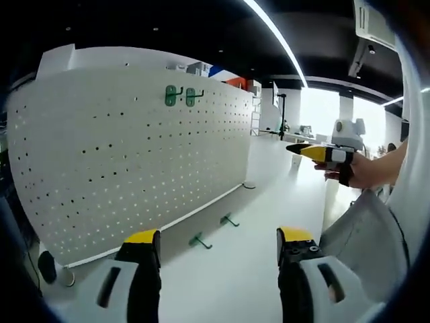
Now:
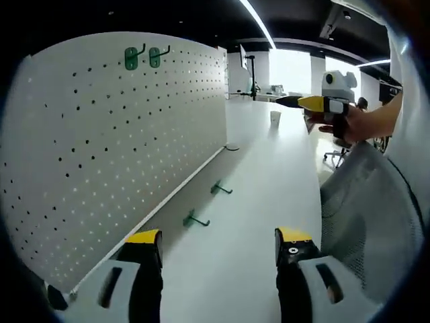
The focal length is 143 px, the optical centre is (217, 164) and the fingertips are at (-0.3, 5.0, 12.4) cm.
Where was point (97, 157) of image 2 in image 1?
[118, 174]
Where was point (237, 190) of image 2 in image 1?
[244, 224]
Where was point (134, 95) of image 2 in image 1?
[169, 127]
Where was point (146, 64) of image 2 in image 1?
[183, 102]
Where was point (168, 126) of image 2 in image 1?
[194, 158]
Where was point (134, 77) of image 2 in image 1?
[171, 113]
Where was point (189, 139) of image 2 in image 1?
[210, 172]
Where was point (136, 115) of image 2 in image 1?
[168, 145]
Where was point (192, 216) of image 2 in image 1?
[198, 238]
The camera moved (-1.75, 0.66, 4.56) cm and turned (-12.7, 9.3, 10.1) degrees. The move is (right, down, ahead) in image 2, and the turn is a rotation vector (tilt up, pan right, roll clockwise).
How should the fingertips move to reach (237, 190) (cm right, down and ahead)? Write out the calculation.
Match in image 1: (244, 224)
Lens distortion: too large to triangulate
Depth ≈ 34.7 cm
Right of the camera = (x - centre x) * depth / focal length = (237 - 217) * 34.7 / 143 = 4.9 cm
Down from the camera = (y - centre y) * depth / focal length = (190 - 164) * 34.7 / 143 = 6.3 cm
From the fingertips = (right, down, depth) - fingertips = (4.9, 6.3, 34.7) - (-0.3, 5.0, 12.4) = (5.2, 1.3, 22.3) cm
Would the fingertips close on that exact spot? no
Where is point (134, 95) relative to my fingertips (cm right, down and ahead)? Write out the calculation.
Match in image 1: (169, 127)
Lens distortion: too large to triangulate
Depth ≈ 18.9 cm
Right of the camera ≈ -13.9 cm
Down from the camera ≈ -11.6 cm
From the fingertips = (right, down, depth) - fingertips = (-13.9, -11.6, 18.9) - (-0.3, 5.0, 12.4) = (-13.6, -16.6, 6.5) cm
Would the fingertips close on that exact spot? no
